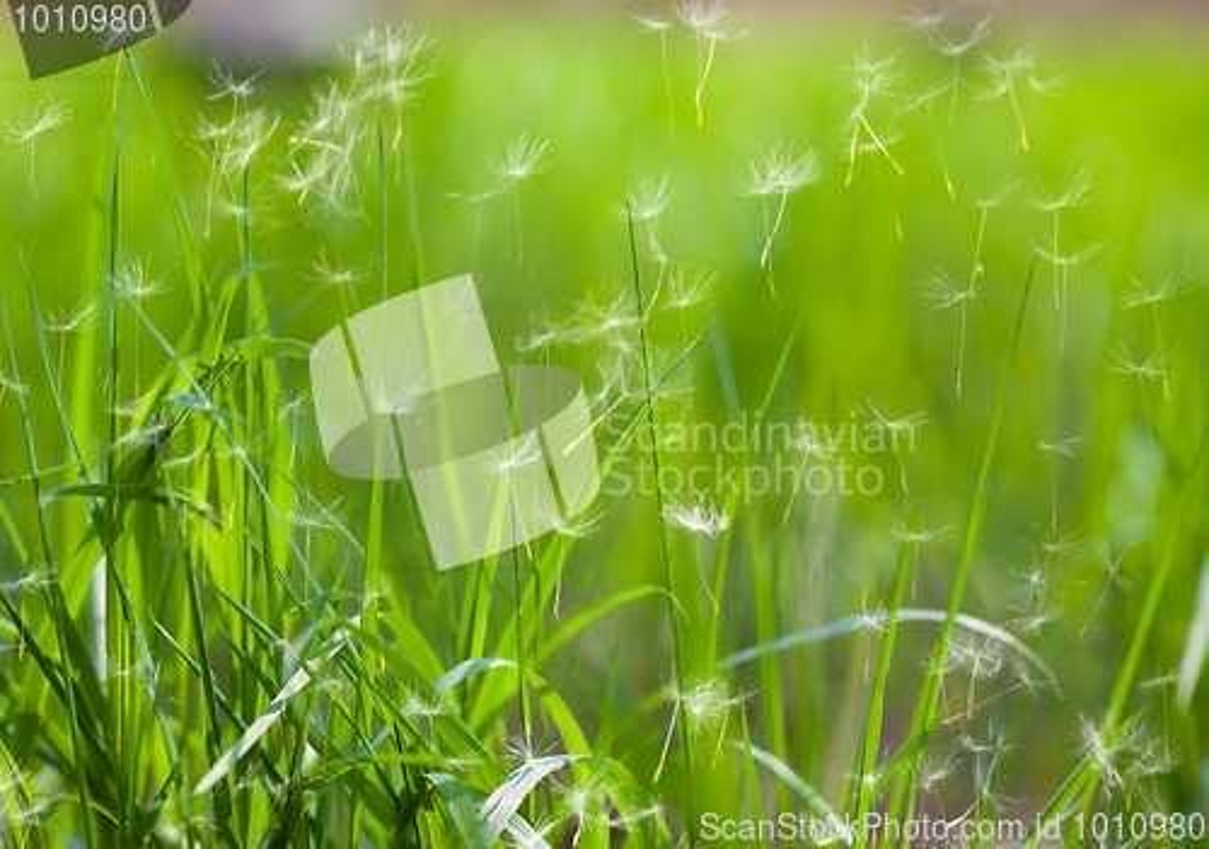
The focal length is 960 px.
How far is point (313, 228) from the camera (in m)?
0.171
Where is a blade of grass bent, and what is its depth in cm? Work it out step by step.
Position in the image: (965, 550)
Edge pixels: (903, 845), (1038, 250)
Apparent size = sqrt((1038 - 903)**2 + (845 - 250)**2) = 610 px
Real size ~ 10.0 cm
Depth = focal length * real size / apparent size = 960 * 10.0 / 610 = 15.7 cm
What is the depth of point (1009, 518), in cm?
17.3
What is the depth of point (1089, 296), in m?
0.177
